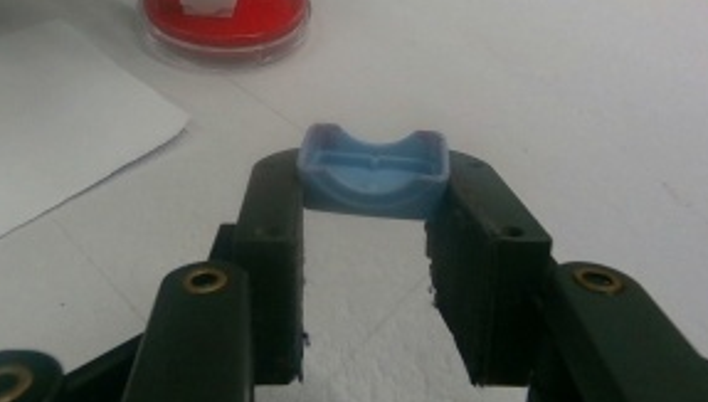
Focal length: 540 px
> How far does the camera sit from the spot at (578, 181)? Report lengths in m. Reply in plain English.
I'd estimate 0.215 m.
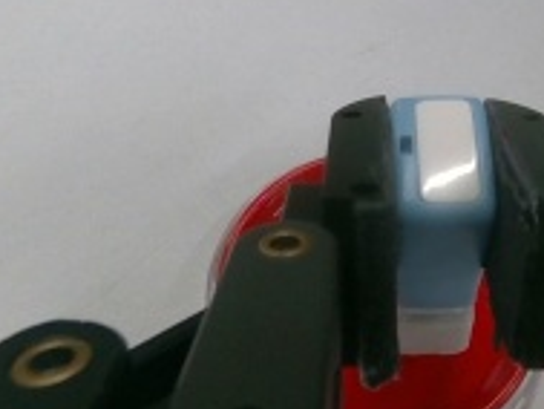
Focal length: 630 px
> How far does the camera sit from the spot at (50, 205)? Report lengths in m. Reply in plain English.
I'd estimate 0.174 m.
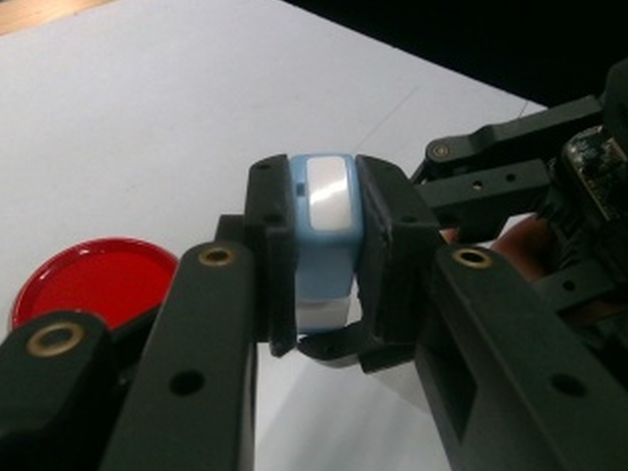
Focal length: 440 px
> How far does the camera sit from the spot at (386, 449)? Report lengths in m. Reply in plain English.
I'd estimate 0.186 m.
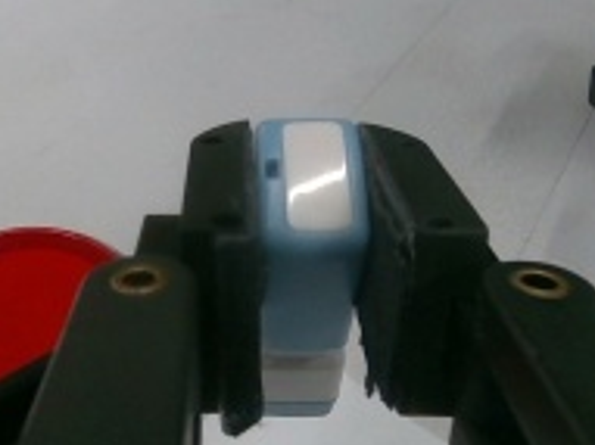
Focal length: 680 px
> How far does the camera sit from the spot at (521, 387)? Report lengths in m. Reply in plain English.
I'd estimate 0.069 m.
